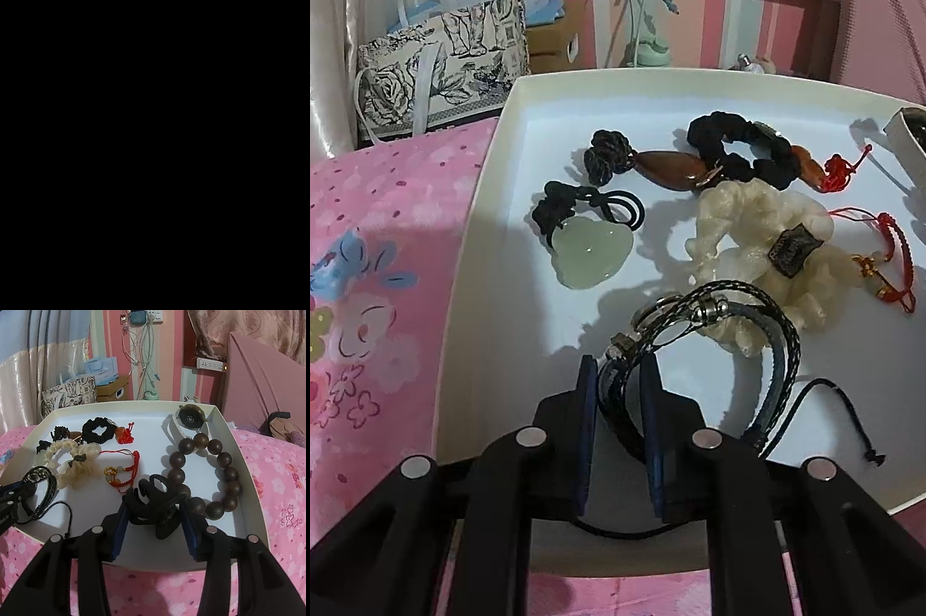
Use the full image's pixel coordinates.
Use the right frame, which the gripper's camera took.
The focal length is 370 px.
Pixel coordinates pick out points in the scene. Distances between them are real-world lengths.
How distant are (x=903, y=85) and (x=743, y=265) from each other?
861 millimetres

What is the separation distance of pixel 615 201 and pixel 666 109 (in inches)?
3.75

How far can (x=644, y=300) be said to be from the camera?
15.0 cm

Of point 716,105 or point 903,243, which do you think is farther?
point 716,105

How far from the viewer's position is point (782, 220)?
0.143 metres

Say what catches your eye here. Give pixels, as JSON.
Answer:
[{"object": "braided bracelet", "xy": [791, 344]}]

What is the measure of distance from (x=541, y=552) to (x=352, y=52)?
51.9cm

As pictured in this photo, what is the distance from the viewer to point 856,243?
0.163 metres

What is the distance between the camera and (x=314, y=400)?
12.1 cm

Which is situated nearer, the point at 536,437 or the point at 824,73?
the point at 536,437

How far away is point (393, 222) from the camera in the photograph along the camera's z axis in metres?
0.162

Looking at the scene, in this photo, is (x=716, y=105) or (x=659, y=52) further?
(x=659, y=52)

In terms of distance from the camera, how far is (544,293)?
0.153 m

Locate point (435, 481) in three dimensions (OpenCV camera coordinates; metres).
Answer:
(-0.037, 0.037, 0.065)

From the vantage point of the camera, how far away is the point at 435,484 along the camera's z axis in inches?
2.54

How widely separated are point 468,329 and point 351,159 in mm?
210

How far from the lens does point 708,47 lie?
0.682 meters

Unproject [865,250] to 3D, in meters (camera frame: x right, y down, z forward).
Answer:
(0.127, -0.027, 0.161)
